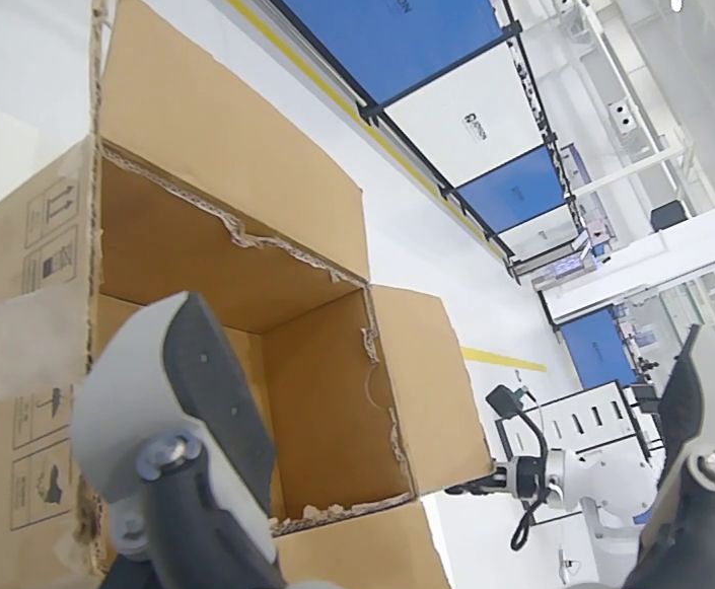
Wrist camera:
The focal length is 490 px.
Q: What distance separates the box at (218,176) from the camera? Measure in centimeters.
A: 38.4 centimeters.
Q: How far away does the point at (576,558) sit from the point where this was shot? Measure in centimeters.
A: 331.3 centimeters.
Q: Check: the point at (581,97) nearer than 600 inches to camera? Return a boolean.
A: True
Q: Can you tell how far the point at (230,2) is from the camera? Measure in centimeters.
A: 218.8 centimeters.
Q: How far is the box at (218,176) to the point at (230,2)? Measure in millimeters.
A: 2189 millimeters.
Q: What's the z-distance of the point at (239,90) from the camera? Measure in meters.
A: 0.431 meters.
